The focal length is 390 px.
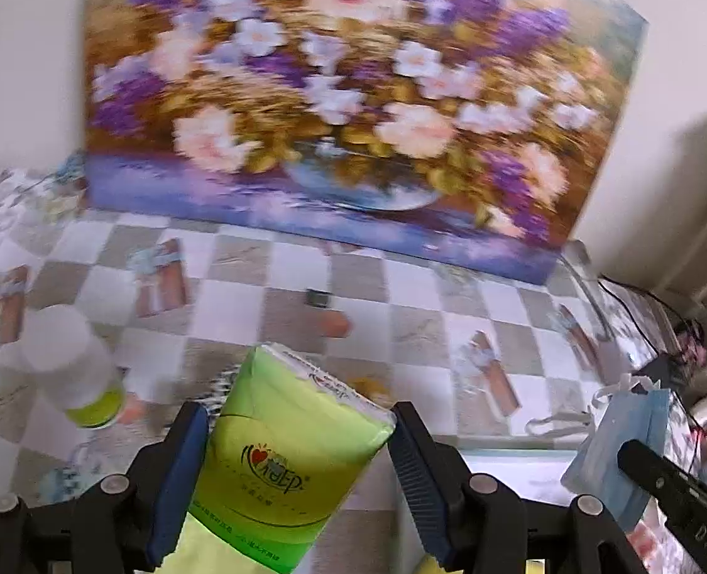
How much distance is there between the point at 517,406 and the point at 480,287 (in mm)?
153

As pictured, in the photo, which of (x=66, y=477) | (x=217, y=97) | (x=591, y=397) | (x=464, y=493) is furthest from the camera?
(x=591, y=397)

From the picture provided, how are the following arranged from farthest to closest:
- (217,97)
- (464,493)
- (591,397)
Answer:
(591,397)
(217,97)
(464,493)

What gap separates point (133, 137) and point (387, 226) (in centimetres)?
29.8

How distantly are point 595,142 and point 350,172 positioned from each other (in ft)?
0.991

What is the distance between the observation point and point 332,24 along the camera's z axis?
299 millimetres

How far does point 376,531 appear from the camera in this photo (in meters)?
0.254

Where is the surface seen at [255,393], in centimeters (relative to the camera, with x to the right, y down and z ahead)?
(-2.5, 2.8, 9.5)

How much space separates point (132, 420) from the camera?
257 millimetres

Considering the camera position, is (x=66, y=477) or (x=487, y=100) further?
(x=487, y=100)

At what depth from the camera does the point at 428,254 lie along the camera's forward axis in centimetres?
45.7

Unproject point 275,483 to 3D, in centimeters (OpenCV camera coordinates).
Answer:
(-1.9, 5.1, 8.9)

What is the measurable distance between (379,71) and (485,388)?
0.324 metres

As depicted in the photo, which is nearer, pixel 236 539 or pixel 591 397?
pixel 236 539

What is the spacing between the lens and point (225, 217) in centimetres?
41.0

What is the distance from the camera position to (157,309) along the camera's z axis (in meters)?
0.326

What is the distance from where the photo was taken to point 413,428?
0.099m

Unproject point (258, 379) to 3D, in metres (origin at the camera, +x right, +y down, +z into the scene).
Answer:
(-0.024, 0.024, 0.096)

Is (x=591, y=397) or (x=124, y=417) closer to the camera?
(x=124, y=417)

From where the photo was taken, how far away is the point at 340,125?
1.187 feet

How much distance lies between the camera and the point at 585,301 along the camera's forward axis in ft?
1.654

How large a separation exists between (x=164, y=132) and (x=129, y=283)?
0.533 ft

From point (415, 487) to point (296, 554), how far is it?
0.041 metres
